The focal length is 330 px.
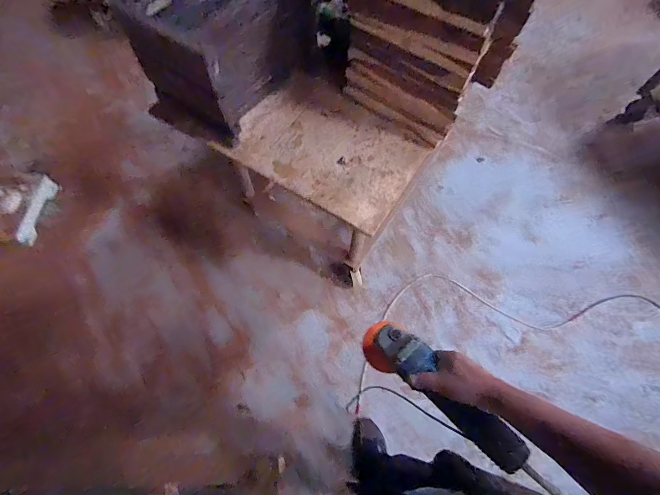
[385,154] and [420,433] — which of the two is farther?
[420,433]

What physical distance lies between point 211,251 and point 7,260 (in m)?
1.001

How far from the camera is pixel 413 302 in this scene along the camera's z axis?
1.459 meters

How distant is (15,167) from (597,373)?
8.931ft

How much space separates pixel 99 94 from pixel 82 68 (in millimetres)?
169

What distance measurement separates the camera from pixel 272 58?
0.972 m

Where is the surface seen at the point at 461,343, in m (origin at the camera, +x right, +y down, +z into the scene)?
(0.555, 0.409, 1.385)

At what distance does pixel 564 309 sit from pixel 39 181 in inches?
100.59

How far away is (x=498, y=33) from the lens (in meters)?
0.914

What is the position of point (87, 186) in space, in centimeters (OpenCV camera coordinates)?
(-134.9, -33.8, 177.1)

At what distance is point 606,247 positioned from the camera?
155.2 cm

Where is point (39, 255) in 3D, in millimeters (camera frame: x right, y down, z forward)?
(-1449, 41, 1571)

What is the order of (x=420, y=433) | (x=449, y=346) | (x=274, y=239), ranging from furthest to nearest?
(x=274, y=239), (x=449, y=346), (x=420, y=433)

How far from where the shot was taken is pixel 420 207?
165.1 cm

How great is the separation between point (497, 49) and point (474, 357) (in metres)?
1.106

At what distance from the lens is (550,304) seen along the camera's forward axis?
1.455m

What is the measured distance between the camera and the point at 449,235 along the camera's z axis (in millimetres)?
1587

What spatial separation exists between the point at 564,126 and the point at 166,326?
2294 millimetres

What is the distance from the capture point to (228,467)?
0.979 m

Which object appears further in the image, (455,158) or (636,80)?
(636,80)

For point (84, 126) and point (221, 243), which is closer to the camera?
point (221, 243)

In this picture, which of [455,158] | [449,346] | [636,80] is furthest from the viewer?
[636,80]

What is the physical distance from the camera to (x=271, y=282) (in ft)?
4.879
